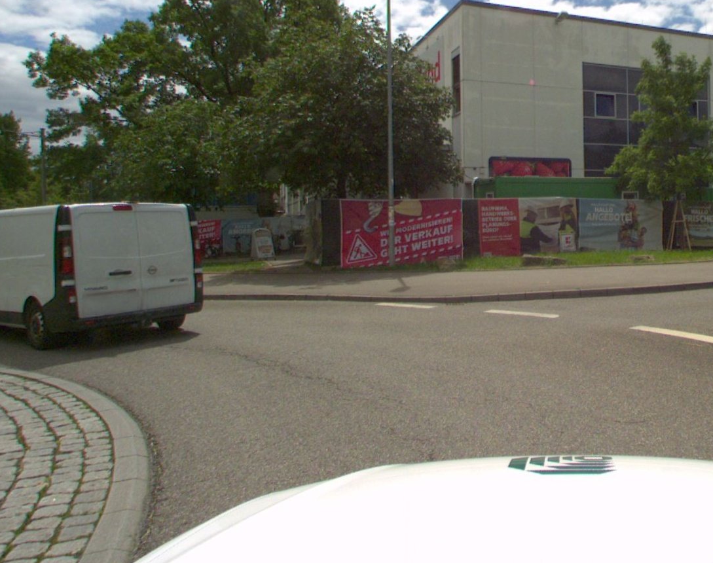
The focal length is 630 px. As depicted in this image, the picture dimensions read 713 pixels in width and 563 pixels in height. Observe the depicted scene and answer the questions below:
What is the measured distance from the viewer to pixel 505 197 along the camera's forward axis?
68.3 feet

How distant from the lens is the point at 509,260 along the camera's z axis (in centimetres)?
1713

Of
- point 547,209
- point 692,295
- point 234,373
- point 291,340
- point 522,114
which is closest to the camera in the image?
point 234,373

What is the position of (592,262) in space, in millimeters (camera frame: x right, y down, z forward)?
(6249, -416, 16196)

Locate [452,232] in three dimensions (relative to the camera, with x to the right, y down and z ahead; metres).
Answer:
(2.89, -1.40, 19.05)

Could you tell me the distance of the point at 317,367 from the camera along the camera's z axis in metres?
7.53

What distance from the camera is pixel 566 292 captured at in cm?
1131

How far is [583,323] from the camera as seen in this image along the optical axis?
8588 mm

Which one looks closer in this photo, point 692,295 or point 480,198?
point 692,295

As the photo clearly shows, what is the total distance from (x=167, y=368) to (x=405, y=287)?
21.2ft

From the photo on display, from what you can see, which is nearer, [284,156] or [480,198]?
[284,156]

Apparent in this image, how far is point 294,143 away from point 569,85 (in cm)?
1437

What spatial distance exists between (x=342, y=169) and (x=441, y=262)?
375 centimetres

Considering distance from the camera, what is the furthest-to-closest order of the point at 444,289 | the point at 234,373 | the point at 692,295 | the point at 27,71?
the point at 27,71 > the point at 444,289 > the point at 692,295 > the point at 234,373

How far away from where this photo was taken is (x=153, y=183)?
25.8m

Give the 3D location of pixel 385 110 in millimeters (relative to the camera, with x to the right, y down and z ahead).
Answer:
(827, -4552, 17494)

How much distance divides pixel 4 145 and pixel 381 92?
82273 millimetres

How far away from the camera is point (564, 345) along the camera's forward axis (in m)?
7.28

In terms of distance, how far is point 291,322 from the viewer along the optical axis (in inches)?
437

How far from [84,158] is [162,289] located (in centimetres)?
3006

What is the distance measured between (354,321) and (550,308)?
10.5 ft

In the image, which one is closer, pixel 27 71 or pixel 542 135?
pixel 542 135

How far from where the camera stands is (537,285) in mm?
12390
